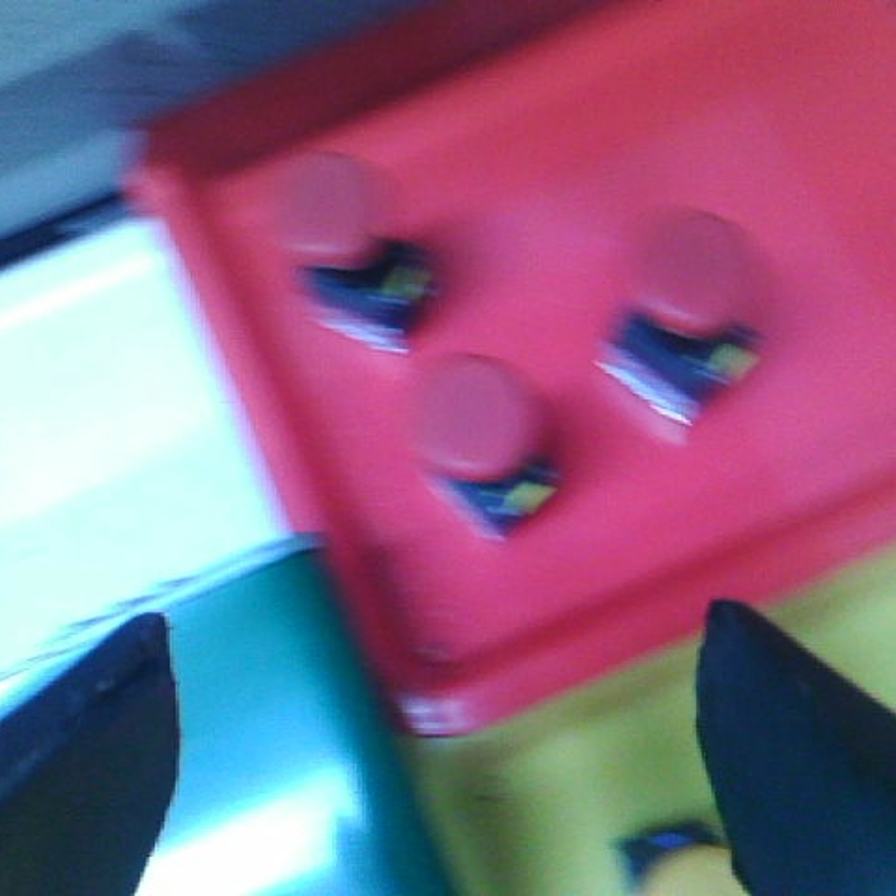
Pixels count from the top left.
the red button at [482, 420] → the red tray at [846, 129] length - 21 centimetres
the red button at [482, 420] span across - 4 centimetres
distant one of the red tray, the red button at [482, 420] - the red tray
